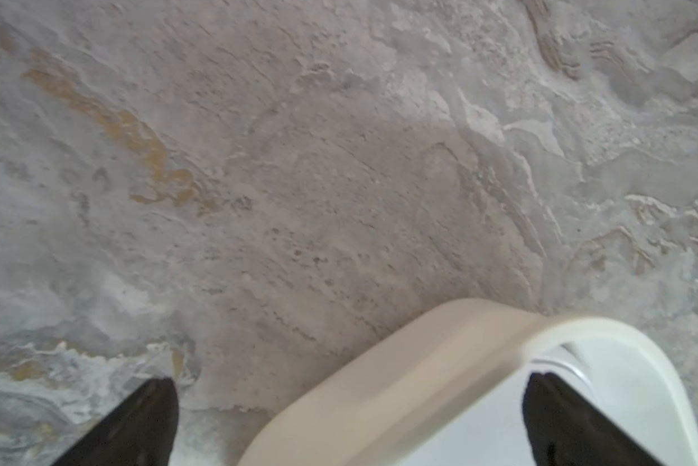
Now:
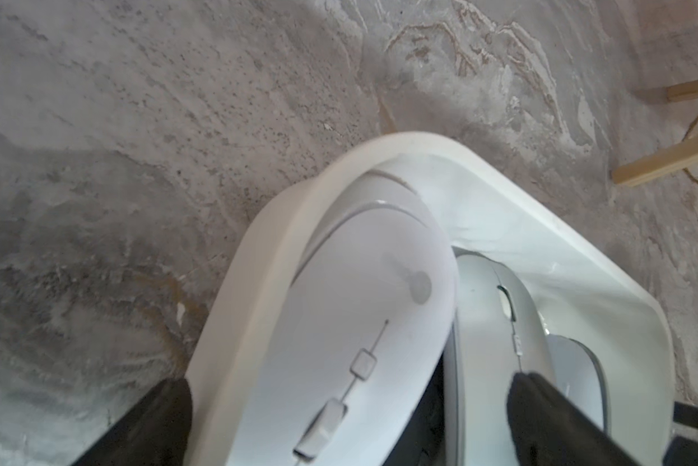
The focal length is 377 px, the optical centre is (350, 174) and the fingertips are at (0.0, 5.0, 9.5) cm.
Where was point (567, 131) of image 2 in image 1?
out of view
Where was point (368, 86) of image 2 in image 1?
[548, 309]
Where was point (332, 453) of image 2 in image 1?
out of view
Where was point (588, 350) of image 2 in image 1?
out of view
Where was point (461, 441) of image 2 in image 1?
out of view
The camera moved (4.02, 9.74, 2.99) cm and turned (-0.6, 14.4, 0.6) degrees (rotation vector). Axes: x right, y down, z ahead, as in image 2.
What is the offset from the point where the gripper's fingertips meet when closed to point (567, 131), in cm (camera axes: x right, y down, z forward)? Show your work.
Same point in image 1: out of view, so can't triangulate
Depth by eye ≈ 26.4 cm
Right of the camera ≈ 15.2 cm
Down from the camera ≈ -2.8 cm
From the fingertips = (right, down, depth) - fingertips = (15.2, -2.8, 26.4) - (0.0, 5.0, 9.5) = (15.2, -7.8, 16.9) cm
Between the fingers? no
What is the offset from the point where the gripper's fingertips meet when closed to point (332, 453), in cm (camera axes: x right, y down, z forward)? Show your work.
Same point in image 1: out of view, so can't triangulate
Depth by eye ≈ 10.1 cm
Right of the camera ≈ -0.5 cm
Down from the camera ≈ 7.0 cm
From the fingertips = (right, down, depth) - fingertips = (-0.5, 7.0, 10.1) - (0.0, 5.0, 9.5) = (-0.5, 2.0, 0.6) cm
Between the fingers? no
